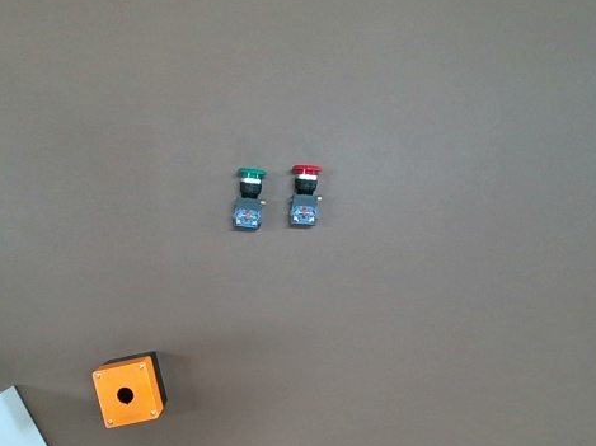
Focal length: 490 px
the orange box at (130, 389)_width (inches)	3
